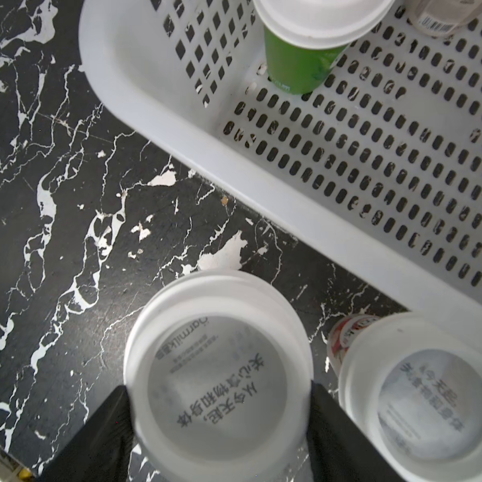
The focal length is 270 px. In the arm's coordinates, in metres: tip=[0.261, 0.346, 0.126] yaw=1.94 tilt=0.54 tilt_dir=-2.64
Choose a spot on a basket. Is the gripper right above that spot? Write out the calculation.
Basket: pixel (367, 254)
Going straight down, the gripper lands at: (231, 328)
Gap right in the image ≈ 0.051 m
Gap up in the image ≈ 0.048 m
Image right, in the arm's axes = (cos(yaw), sin(yaw)) = (cos(1.94), sin(1.94)) = (-0.361, 0.933)
Image up, in the arm's axes = (-sin(yaw), cos(yaw)) = (-0.933, -0.361)
Move = gap right × image right + gap up × image up = 0.051 × (-0.361, 0.933) + 0.048 × (-0.933, -0.361) = (-0.063, 0.030) m
New position = tip + move = (0.261, 0.346) + (-0.063, 0.030) = (0.198, 0.376) m
Length of the move = √((-0.063)² + 0.030²) = 0.070 m
Lined up (within 0.02 m)? 0.070 ≥ 0.02, so no
